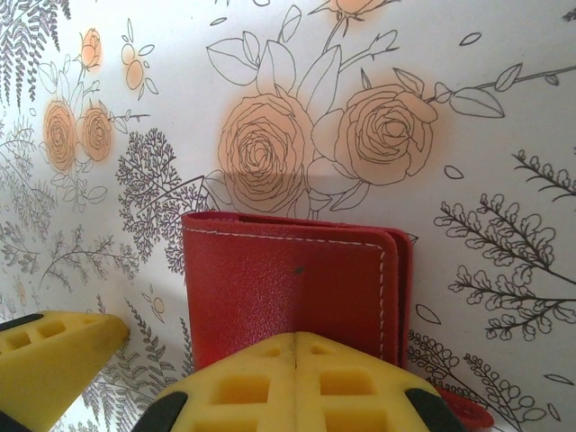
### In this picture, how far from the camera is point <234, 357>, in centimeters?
From the viewpoint of this photo, point <234, 357> is 7.7 centimeters away.

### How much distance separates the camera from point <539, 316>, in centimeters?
Point <539, 316> appears at a camera distance of 7.7 centimeters.

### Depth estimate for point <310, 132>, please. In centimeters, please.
Point <310, 132> has a depth from the camera of 10.5 centimeters.

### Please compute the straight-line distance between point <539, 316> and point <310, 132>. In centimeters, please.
Measured in 3D, the distance from point <539, 316> to point <310, 132> is 7.3 centimeters.

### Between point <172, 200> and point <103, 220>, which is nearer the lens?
In this photo, of point <103, 220> and point <172, 200>, the one closer to the camera is point <172, 200>.

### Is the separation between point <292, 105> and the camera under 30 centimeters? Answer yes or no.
yes

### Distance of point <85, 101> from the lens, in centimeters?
Point <85, 101> appears at a camera distance of 17.6 centimeters.

